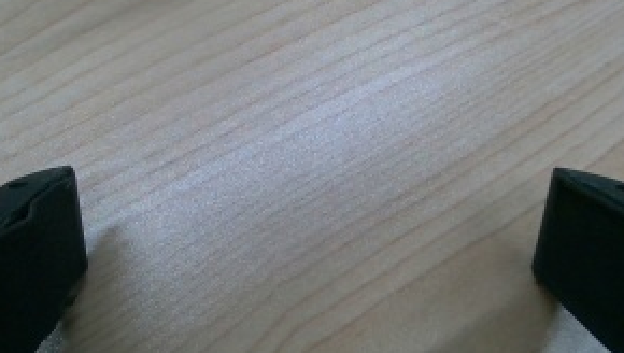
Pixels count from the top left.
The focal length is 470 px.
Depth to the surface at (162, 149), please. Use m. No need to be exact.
0.11 meters.
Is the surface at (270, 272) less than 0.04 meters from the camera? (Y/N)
N.
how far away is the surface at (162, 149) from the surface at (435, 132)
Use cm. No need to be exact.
6 centimeters.
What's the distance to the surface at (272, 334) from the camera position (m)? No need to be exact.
0.09 meters.
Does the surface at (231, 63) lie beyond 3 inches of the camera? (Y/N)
Y.
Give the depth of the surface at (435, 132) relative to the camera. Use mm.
115 millimeters.
